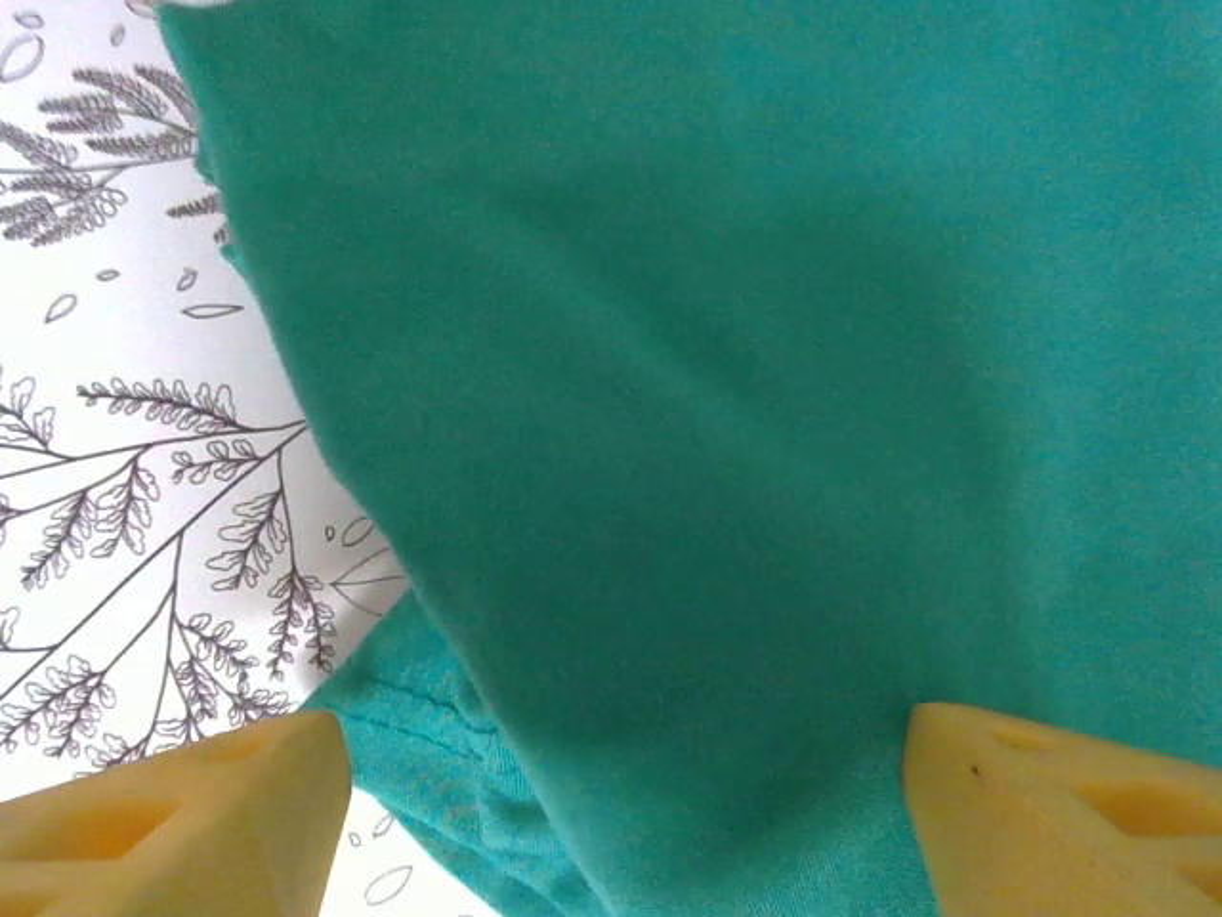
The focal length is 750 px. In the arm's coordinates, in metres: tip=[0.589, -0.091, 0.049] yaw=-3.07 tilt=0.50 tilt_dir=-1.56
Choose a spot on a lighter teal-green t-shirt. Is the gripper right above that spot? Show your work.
Lighter teal-green t-shirt: pixel (726, 383)
Spot straight below the gripper: (626, 742)
Error right in the picture ~ 0.014 m
Error up in the picture ~ 0.046 m
Picture right, in the arm's axes = (cos(yaw), sin(yaw)) = (cos(-3.07), sin(-3.07)) = (-0.997, -0.072)
Picture up, in the arm's axes = (-sin(yaw), cos(yaw)) = (0.072, -0.997)
Move = error right * picture right + error up * picture up = 0.014 * (-0.997, -0.072) + 0.046 * (0.072, -0.997) = (-0.011, -0.047) m
Target = tip + move = (0.589, -0.091) + (-0.011, -0.047) = (0.578, -0.138) m
Length of the move = sqrt((-0.011)**2 + (-0.047)**2) = 0.048 m
Lined up (within 0.02 m)? 0.048 >= 0.02, so no
